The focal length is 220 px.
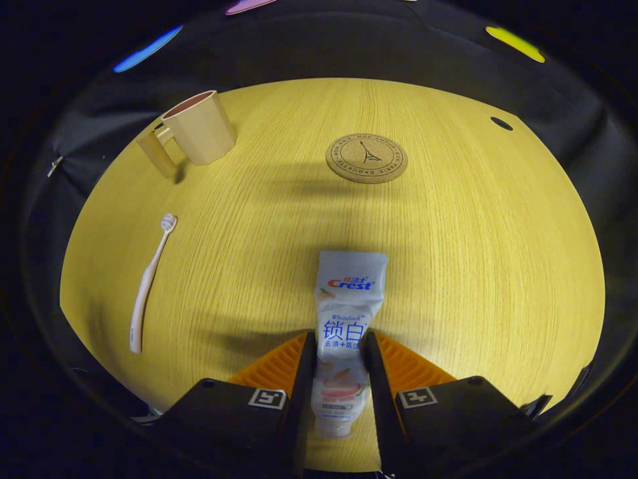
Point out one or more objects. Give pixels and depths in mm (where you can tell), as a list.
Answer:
- coaster (367, 158): 221 mm
- cup (199, 128): 197 mm
- toothpaste (344, 319): 115 mm
- toothbrush (143, 292)

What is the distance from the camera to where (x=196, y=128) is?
19.5cm

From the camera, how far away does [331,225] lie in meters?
0.188

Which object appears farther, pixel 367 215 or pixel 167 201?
pixel 167 201

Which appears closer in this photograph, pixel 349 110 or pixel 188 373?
pixel 188 373

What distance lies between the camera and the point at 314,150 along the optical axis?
0.781 feet

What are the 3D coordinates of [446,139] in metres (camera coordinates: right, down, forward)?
(0.178, -0.166, 0.235)

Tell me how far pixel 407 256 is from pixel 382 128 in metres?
0.211

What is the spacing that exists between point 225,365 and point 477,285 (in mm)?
231

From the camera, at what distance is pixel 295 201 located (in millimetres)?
204

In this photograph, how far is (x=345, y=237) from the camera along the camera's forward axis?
7.13 inches

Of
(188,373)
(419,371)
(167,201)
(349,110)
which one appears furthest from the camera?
(349,110)

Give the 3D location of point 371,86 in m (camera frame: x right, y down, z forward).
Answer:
(0.101, -0.370, 0.335)

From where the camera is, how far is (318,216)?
7.61 inches

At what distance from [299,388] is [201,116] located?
0.295m

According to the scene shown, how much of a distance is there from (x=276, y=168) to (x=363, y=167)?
97mm

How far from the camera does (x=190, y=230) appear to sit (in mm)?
204

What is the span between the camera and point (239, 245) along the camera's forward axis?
0.188 m
